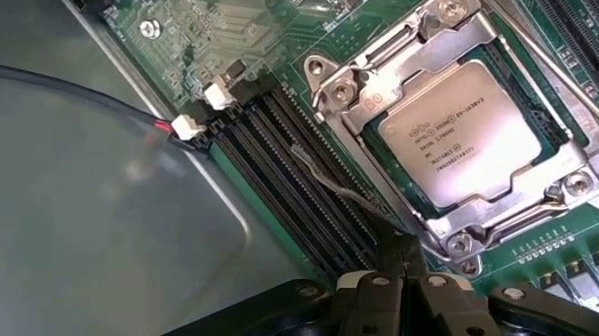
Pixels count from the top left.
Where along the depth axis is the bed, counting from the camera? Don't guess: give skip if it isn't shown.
skip
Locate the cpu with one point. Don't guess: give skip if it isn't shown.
[462, 129]
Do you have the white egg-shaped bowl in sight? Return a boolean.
false
